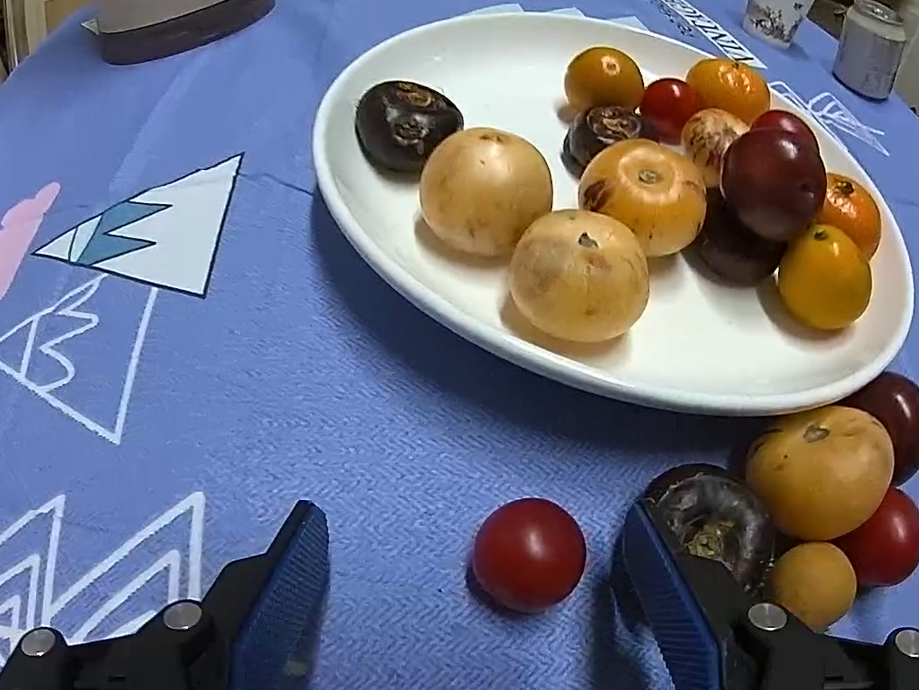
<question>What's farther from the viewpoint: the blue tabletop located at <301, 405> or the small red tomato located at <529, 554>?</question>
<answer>That's the blue tabletop.</answer>
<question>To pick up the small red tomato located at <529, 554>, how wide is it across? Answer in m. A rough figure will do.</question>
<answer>About 0.03 meters.</answer>
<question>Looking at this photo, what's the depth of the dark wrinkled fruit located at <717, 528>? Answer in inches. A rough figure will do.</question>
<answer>About 5 inches from the camera.</answer>
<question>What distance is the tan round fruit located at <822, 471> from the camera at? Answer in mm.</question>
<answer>It's about 118 millimeters away.</answer>
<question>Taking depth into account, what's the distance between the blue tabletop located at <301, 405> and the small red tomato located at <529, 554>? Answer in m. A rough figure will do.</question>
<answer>Somewhere around 0.08 meters.</answer>
